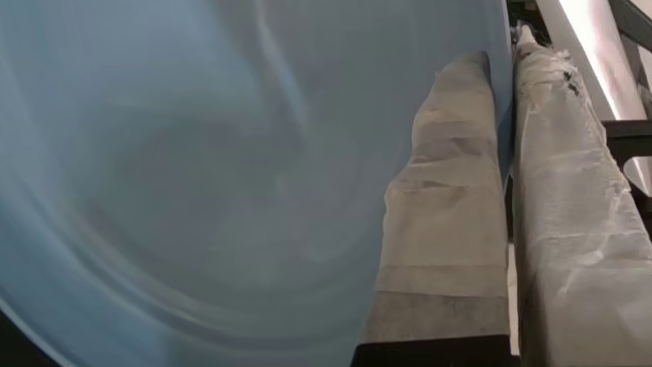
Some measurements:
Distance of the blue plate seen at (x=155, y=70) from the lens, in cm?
22.0 cm
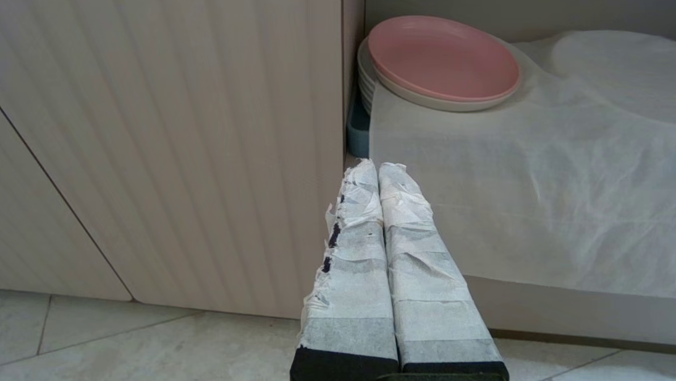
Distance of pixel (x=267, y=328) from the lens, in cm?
79.9 cm
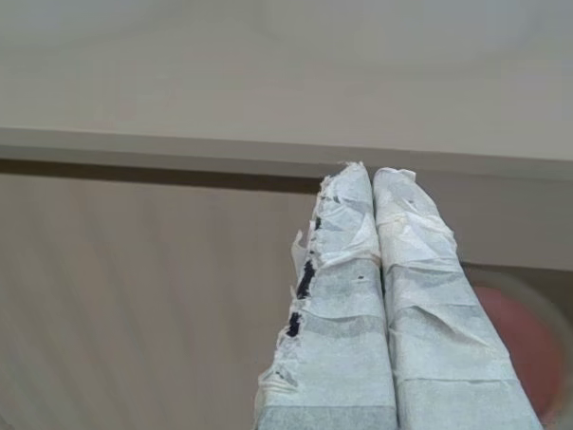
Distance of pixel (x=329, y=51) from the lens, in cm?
44.6 cm
